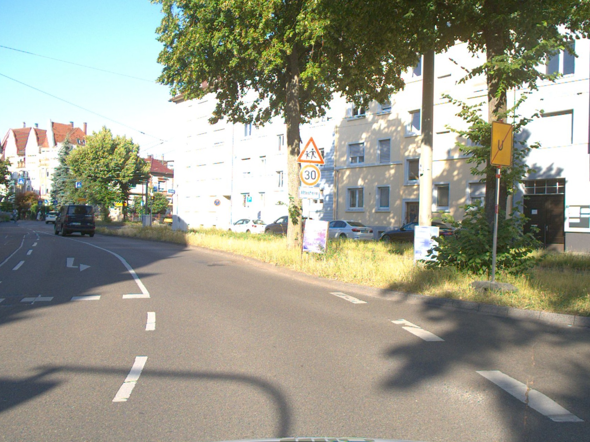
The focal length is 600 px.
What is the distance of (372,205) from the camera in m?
39.5

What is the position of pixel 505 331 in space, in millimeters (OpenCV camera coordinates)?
(2734, 1368, 7730)

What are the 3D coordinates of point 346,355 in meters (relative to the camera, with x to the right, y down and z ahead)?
(0.56, 1.39, 6.47)

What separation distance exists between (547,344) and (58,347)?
5630 mm

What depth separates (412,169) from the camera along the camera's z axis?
38.4 m

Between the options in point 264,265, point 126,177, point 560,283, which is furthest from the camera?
point 126,177

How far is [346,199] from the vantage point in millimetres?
41616

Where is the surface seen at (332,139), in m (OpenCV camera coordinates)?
(2.66, -5.64, 42.93)

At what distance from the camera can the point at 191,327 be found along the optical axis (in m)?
7.96

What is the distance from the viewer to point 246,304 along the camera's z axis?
10076mm

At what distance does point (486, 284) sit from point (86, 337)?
6616 millimetres

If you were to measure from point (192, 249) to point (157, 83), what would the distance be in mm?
6796

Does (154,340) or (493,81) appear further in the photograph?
(493,81)

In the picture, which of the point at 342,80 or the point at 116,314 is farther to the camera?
the point at 342,80

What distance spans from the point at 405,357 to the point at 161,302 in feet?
17.4

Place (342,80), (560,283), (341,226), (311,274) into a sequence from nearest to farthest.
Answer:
(560,283)
(311,274)
(342,80)
(341,226)

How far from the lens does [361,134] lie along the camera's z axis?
40463 mm

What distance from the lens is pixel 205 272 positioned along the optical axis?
1549 cm

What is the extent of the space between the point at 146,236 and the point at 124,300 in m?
24.5

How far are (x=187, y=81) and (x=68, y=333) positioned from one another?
13758 millimetres

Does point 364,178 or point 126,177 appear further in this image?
point 126,177

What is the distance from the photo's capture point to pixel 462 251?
1218 cm

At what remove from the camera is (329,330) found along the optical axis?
7.88 m
